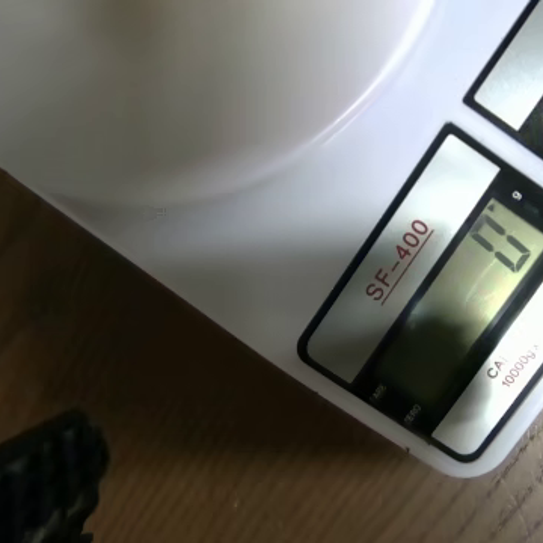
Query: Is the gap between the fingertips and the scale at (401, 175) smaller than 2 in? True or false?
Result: False.
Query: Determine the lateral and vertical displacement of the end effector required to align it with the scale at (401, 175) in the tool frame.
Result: Right by 0.6 in, then up by 1.6 in.
